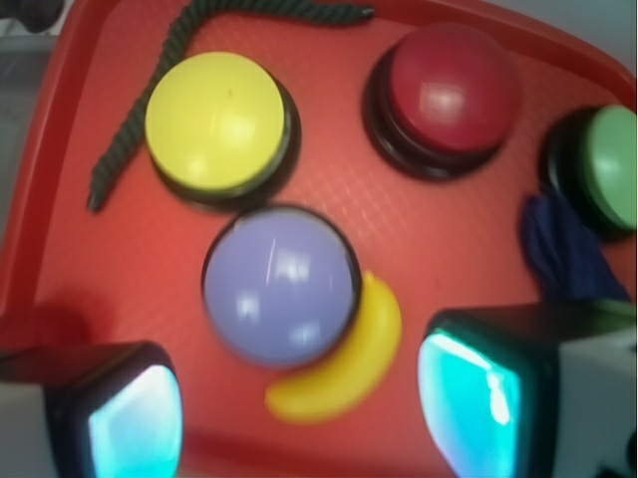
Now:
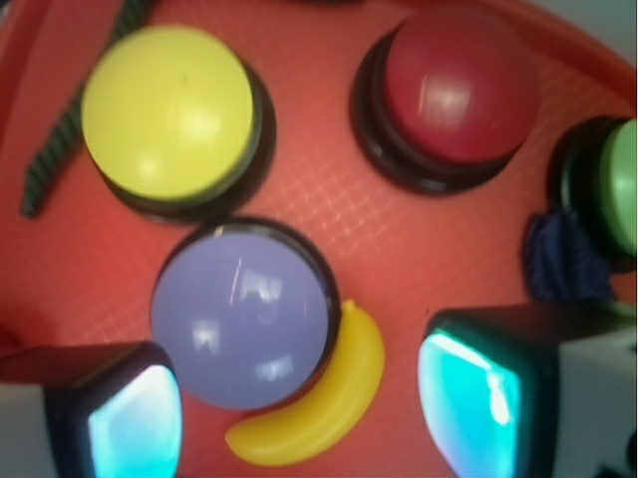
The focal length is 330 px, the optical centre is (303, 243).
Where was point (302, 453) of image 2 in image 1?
[332, 404]
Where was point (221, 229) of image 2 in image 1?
[258, 215]
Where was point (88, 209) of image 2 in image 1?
[144, 204]
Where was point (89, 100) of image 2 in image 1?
[150, 112]
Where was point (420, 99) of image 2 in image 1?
[420, 101]
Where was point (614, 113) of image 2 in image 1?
[597, 102]
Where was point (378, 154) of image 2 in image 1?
[387, 149]
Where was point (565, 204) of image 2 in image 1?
[554, 185]
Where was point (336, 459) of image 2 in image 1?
[361, 416]
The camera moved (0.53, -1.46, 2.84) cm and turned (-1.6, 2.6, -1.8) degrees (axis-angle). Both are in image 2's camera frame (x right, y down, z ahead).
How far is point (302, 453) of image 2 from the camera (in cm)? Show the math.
In image 1: (332, 404)
Lens distortion: too large to triangulate
Depth ≈ 14.0 cm
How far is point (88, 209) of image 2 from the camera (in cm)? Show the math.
In image 1: (144, 204)
Lens distortion: too large to triangulate
Depth ≈ 16.0 cm
